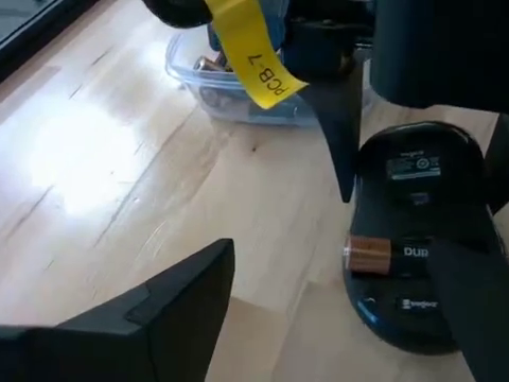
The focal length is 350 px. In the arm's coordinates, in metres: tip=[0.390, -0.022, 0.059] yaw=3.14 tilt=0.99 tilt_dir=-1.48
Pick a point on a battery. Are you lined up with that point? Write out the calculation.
Battery: pixel (389, 258)
Spot straight below the gripper: (341, 315)
Gap right in the picture ≈ 0.021 m
Gap up in the picture ≈ 0.008 m
Picture right, in the arm's axes = (cos(yaw), sin(yaw)) = (cos(3.14), sin(3.14)) = (-1.000, 0.002)
Picture up, in the arm's axes = (-sin(yaw), cos(yaw)) = (-0.002, -1.000)
Move = gap right × picture right + gap up × picture up = 0.021 × (-1.000, 0.002) + 0.008 × (-0.002, -1.000) = (-0.021, -0.008) m
Goal = tip + move = (0.390, -0.022) + (-0.021, -0.008) = (0.369, -0.030) m
Length of the move = √((-0.021)² + (-0.008)²) = 0.022 m
Lined up (within 0.02 m)? 0.022 ≥ 0.02, so no
